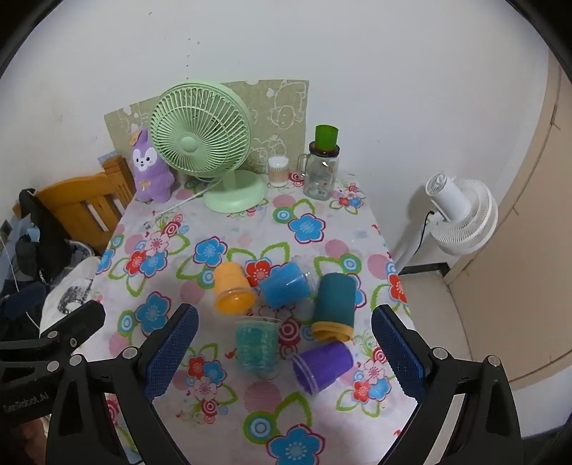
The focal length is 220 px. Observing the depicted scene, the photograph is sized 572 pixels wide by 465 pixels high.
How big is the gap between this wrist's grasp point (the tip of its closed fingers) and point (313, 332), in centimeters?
21.6

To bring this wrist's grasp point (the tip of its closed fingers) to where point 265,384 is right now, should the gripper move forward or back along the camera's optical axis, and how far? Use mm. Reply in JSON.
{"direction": "forward", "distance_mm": 164}

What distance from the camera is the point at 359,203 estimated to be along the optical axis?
56.2 centimetres

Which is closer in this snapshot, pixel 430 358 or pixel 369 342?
pixel 430 358

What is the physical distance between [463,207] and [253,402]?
0.769m

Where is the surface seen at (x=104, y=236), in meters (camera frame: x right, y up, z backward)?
(-0.803, 0.035, -0.745)

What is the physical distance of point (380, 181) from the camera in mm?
698

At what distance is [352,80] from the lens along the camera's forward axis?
43.5 cm

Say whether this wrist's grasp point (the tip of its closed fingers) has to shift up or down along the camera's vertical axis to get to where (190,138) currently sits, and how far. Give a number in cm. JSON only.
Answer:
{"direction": "up", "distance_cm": 22.3}

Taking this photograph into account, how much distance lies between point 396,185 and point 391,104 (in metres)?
0.313

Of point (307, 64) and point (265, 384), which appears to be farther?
point (307, 64)

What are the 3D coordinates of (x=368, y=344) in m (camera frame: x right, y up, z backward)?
(0.146, -0.172, -0.332)

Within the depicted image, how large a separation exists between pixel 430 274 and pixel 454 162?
2.907 ft

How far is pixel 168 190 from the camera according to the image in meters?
0.560

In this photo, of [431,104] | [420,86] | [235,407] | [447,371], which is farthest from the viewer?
[431,104]

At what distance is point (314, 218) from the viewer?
52.1cm

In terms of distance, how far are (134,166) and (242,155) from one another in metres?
0.359

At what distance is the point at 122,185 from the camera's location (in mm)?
556

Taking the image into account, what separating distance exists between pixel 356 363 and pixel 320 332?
0.090 metres

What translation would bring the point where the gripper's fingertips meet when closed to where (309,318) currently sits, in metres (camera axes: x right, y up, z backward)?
(0.043, -0.092, -0.237)

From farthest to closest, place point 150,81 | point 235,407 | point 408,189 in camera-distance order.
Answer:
1. point 408,189
2. point 150,81
3. point 235,407

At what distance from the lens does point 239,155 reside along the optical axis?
0.396 m

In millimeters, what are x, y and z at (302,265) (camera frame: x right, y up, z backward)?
(38, -42, -437)

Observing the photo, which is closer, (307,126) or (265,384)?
(265,384)

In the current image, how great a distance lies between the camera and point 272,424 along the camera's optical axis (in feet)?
0.823

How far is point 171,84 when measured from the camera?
0.399 metres

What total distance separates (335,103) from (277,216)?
0.348 m
